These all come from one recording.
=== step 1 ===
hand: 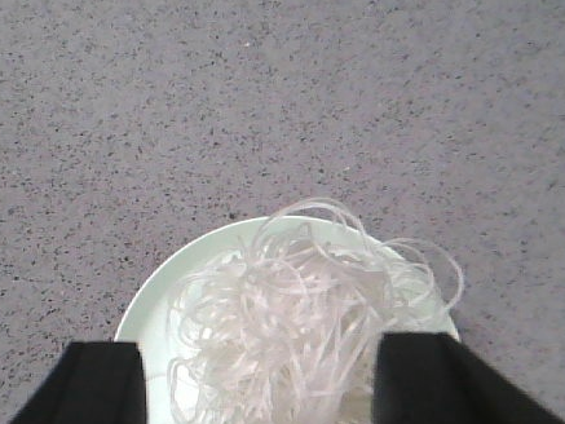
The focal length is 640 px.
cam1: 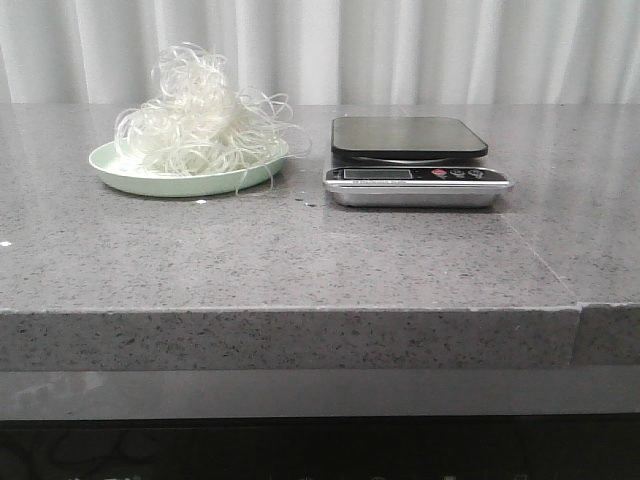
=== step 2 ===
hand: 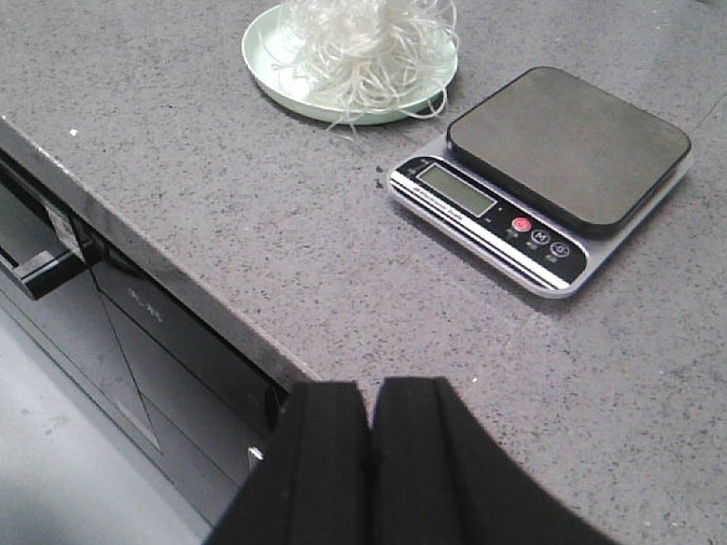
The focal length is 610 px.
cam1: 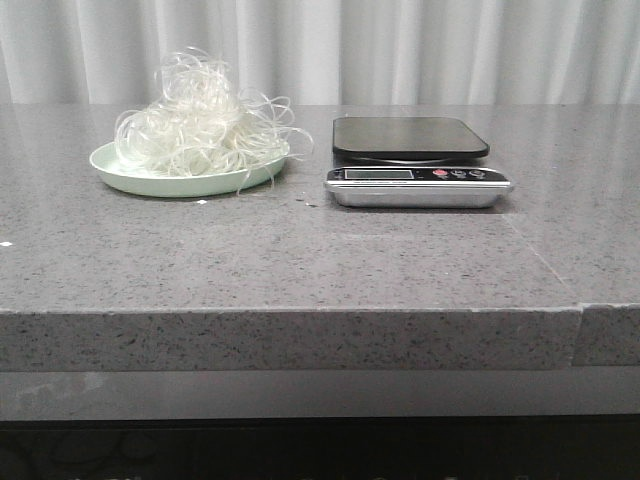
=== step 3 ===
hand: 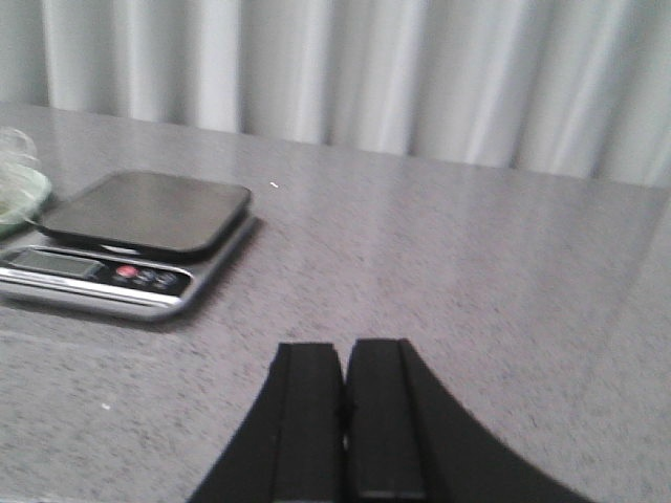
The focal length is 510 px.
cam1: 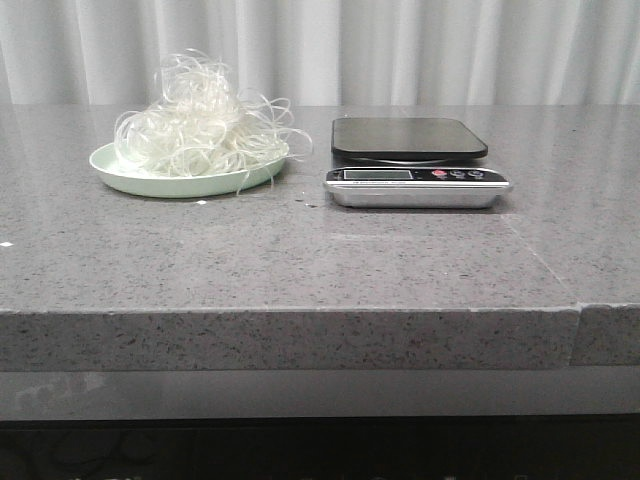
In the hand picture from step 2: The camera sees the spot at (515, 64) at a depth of 0.57 m.
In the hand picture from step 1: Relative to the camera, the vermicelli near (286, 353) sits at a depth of 0.27 m.
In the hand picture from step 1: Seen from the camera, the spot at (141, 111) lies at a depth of 0.43 m.
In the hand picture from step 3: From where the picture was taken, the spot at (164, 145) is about 0.71 m away.
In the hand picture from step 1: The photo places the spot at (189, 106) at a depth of 0.44 m.
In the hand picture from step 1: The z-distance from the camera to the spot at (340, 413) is 0.26 m.
